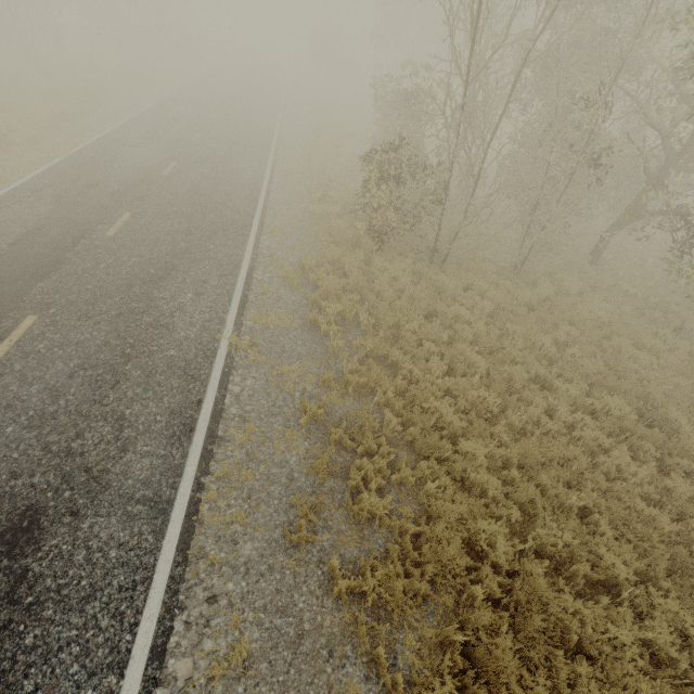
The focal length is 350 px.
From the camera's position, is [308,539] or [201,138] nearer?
[308,539]

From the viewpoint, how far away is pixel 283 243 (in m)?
11.4

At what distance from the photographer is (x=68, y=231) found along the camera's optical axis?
9.18 meters

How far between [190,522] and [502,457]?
5.63 meters

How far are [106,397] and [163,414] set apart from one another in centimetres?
100

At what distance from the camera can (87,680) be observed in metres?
3.56

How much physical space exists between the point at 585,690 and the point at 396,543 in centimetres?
261

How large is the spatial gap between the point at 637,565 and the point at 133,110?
2667cm

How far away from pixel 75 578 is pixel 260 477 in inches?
96.1

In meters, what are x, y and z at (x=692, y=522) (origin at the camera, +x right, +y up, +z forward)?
(6.26, -3.18, 6.29)

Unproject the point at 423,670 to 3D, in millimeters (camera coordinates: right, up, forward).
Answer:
(855, -3622, 3883)

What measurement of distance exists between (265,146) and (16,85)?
516 inches

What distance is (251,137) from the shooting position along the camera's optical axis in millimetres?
18891

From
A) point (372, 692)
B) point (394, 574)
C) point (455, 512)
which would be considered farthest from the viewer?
point (455, 512)

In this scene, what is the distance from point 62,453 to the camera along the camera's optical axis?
16.6 ft

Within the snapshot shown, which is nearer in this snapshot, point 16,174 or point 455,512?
point 455,512

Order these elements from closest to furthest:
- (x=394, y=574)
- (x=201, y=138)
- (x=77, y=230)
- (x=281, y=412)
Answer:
(x=394, y=574) → (x=281, y=412) → (x=77, y=230) → (x=201, y=138)

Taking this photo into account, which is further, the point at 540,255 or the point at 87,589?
the point at 540,255

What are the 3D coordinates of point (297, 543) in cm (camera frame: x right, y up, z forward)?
(-71, -284, 500)

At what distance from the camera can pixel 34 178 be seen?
36.7 ft

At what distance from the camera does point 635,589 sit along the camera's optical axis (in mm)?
5223

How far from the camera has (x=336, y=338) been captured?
8.15 metres

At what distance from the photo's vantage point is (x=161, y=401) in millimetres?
6043
